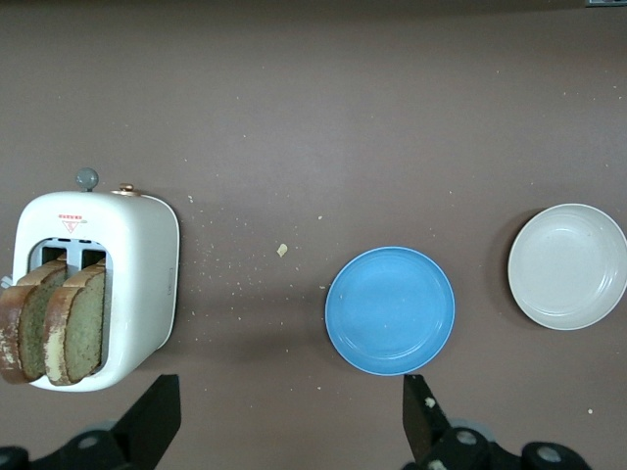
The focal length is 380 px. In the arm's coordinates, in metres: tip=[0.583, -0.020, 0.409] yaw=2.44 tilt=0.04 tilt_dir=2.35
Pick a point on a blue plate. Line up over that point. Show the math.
Blue plate: at (390, 301)
Going straight down, the gripper lands at: (298, 255)
Gap right in the image ≈ 0.140 m
Gap up in the image ≈ -0.076 m
Image right, in the arm's axes = (cos(yaw), sin(yaw)) = (cos(2.44), sin(2.44)) = (-0.764, 0.645)
Image up, in the arm's axes = (-sin(yaw), cos(yaw)) = (-0.645, -0.764)
Move = gap right × image right + gap up × image up = 0.140 × (-0.764, 0.645) + (-0.076) × (-0.645, -0.764) = (-0.058, 0.148) m
Goal = tip + move = (0.583, -0.020) + (-0.058, 0.148) = (0.525, 0.128) m
Distance to move = √((-0.058)² + 0.148²) = 0.159 m
Lined up already (within 0.02 m)? 0.159 ≥ 0.02, so no
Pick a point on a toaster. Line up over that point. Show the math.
Toaster: at (127, 227)
Going straight down, the gripper lands at: (298, 255)
Gap right in the image ≈ -0.183 m
Gap up in the image ≈ 0.056 m
Image right, in the arm's axes = (cos(yaw), sin(yaw)) = (cos(2.44), sin(2.44)) = (-0.764, 0.645)
Image up, in the arm's axes = (-sin(yaw), cos(yaw)) = (-0.645, -0.764)
Move = gap right × image right + gap up × image up = -0.183 × (-0.764, 0.645) + 0.056 × (-0.645, -0.764) = (0.104, -0.161) m
Goal = tip + move = (0.583, -0.020) + (0.104, -0.161) = (0.687, -0.181) m
Distance to move = √(0.104² + (-0.161)²) = 0.192 m
Lined up already (within 0.02 m)? 0.192 ≥ 0.02, so no
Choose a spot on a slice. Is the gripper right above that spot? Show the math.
Slice: at (72, 325)
Going straight down, the gripper lands at: (298, 255)
Gap right in the image ≈ -0.210 m
Gap up in the image ≈ -0.031 m
Image right, in the arm's axes = (cos(yaw), sin(yaw)) = (cos(2.44), sin(2.44)) = (-0.764, 0.645)
Image up, in the arm's axes = (-sin(yaw), cos(yaw)) = (-0.645, -0.764)
Move = gap right × image right + gap up × image up = -0.210 × (-0.764, 0.645) + (-0.031) × (-0.645, -0.764) = (0.180, -0.112) m
Goal = tip + move = (0.583, -0.020) + (0.180, -0.112) = (0.763, -0.132) m
Distance to move = √(0.180² + (-0.112)²) = 0.212 m
Lined up (within 0.02 m)? 0.212 ≥ 0.02, so no
